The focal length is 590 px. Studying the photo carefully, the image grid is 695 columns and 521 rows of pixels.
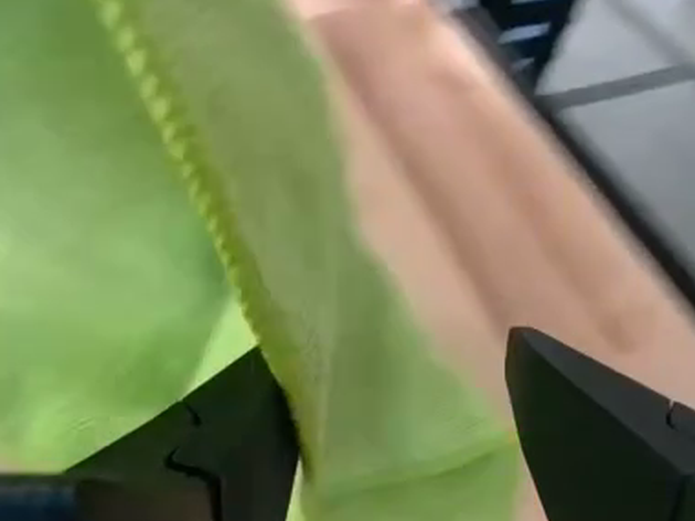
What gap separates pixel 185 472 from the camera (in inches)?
2.26

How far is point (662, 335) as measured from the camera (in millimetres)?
266

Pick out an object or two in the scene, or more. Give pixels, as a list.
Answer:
- towel (229,249)

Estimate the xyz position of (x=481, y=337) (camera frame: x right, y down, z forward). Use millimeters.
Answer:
(58, 33, 255)

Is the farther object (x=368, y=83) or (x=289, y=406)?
(x=368, y=83)

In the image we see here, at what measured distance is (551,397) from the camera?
0.285 feet

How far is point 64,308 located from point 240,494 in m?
0.164

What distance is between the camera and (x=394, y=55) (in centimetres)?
36.1

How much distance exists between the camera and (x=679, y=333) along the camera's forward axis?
268 mm

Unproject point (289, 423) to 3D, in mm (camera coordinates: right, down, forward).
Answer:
(-8, 24, 88)

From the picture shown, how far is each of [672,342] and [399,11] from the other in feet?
0.861

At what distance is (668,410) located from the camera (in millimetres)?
72

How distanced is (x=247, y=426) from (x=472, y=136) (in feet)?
0.935

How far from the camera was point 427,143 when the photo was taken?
0.319m

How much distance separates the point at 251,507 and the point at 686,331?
26.0 centimetres

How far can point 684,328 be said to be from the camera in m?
0.270

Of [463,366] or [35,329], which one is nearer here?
[35,329]

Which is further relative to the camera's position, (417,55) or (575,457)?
(417,55)
